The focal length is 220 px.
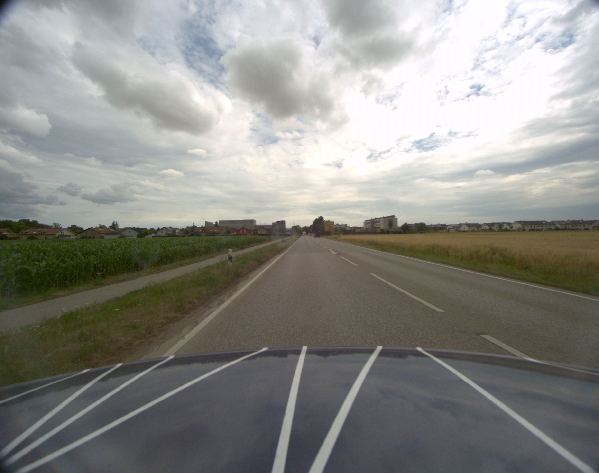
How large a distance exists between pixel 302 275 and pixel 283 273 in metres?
0.92

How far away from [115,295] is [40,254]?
548cm

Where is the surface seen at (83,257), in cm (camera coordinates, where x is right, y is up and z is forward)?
(-944, -90, 1000)

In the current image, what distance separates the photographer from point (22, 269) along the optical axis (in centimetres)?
792

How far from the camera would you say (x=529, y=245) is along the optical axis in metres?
12.2

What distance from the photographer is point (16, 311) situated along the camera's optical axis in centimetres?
606

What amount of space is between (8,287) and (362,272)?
11630 mm

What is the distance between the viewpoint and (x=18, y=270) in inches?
309

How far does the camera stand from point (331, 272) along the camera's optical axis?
9244 millimetres

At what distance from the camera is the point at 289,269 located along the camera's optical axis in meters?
10.1

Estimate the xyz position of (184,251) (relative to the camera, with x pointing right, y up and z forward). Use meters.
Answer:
(-8.46, -1.09, 16.67)

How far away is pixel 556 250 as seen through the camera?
9736mm

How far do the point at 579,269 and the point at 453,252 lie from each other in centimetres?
548

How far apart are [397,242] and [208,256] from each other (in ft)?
55.1

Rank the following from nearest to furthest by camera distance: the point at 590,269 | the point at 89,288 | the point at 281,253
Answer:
the point at 590,269 → the point at 89,288 → the point at 281,253

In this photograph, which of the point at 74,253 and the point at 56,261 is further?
the point at 74,253

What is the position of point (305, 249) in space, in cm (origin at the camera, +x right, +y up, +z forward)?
(62, -130, 2204)

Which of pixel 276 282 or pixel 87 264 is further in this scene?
pixel 87 264

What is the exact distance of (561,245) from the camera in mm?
11573

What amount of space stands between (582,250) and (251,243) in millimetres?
35277

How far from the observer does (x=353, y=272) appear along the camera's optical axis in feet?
29.6

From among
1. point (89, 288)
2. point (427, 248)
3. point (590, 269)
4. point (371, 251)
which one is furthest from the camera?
point (371, 251)

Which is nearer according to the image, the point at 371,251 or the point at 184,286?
the point at 184,286
